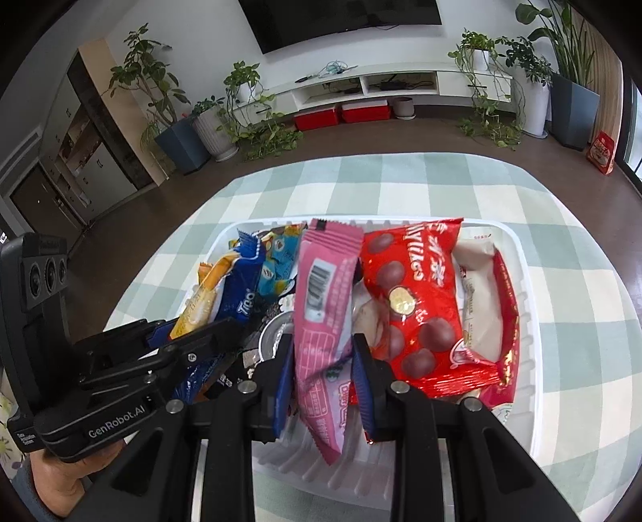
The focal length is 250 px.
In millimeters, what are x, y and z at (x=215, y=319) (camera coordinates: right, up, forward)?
(-64, -25, 136)

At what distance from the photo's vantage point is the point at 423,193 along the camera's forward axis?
0.231 metres

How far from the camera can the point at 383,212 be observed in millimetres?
233

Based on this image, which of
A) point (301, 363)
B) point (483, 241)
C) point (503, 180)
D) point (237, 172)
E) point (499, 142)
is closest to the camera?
point (301, 363)

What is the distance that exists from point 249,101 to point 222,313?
6.643ft

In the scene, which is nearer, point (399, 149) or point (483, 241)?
point (483, 241)

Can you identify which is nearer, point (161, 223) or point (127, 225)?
point (161, 223)

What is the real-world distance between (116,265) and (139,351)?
2226 mm

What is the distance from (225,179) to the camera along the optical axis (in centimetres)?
164.7

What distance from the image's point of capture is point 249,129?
5.564 feet

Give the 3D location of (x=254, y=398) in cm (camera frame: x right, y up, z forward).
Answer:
(-2.3, -4.0, 7.3)

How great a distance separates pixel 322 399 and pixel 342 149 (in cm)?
154.7

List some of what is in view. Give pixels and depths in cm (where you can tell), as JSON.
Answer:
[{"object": "tray", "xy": [526, 321], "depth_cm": 11.3}, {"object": "red chocolate bag", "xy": [413, 304], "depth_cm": 10.6}, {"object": "low white TV shelf", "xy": [401, 84], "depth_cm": 129.6}, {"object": "pink packet", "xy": [325, 304], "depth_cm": 9.8}, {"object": "dark screen", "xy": [341, 20]}]

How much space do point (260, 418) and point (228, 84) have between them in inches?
86.18

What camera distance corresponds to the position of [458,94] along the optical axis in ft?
3.510

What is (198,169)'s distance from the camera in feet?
6.696

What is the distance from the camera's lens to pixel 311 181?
298mm

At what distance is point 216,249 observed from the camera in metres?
0.232
